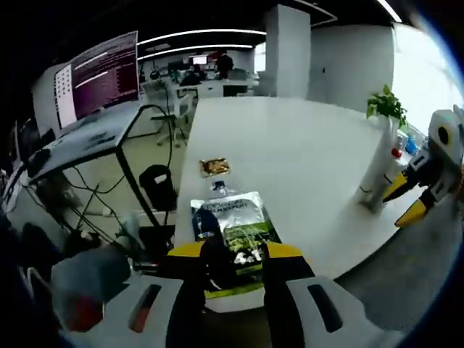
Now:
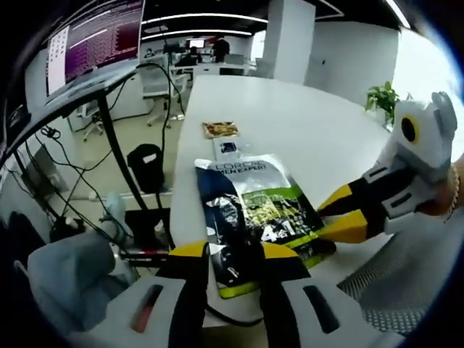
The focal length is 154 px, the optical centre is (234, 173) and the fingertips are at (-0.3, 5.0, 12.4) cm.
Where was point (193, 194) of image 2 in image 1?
[189, 227]
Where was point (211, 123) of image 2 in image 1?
[207, 161]
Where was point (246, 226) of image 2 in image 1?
[225, 252]
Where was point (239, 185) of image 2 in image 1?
[223, 221]
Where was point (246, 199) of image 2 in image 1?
[227, 232]
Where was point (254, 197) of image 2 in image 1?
[232, 231]
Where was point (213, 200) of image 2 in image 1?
[203, 233]
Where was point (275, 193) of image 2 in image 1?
[249, 228]
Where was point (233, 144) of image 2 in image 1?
[222, 183]
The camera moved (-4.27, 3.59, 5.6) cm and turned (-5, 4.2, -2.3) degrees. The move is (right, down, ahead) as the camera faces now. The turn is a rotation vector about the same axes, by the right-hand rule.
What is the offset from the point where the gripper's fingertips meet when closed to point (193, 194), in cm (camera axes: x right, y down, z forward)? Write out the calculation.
Match in image 1: (189, 227)
Lens distortion: too large to triangulate
Estimated depth ≈ 16.3 cm
Right of the camera ≈ -4.6 cm
Down from the camera ≈ 2.3 cm
Offset = (right, down, depth) − fingertips = (-4.6, 2.3, 16.3) − (-0.3, 5.0, 12.4) = (-4.3, -2.7, 3.9) cm
Would the fingertips close on that exact spot? no
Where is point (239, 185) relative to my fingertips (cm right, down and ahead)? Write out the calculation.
Match in image 1: (223, 221)
Lens distortion: small
Corrected for the turn = (223, 221) rotated by (5, -4.2, 2.3) degrees = (210, 206)
Shift in x = 210 − 239 = -29 px
Pixels from centre = 210 − 234 = -24 px
Depth = (focal length × move right − pixels from centre × move ahead) / shift = (154 × (-4.27) − (-24) × 5.6) / (-29) = (-657.58 − (-134.4)) / (-29) = -523.18 / (-29) = 18.0 cm
Right of the camera = (x − centre x) × depth / focal length = (239 − 234) × 18.0 / 154 = 0.6 cm
Down from the camera = (y − centre y) × depth / focal length = (185 − 173) × 18.0 / 154 = 1.4 cm
Offset = (right, down, depth) − fingertips = (0.6, 1.4, 18.0) − (-0.3, 5.0, 12.4) = (0.9, -3.6, 5.6) cm
Would the fingertips close on that exact spot? no
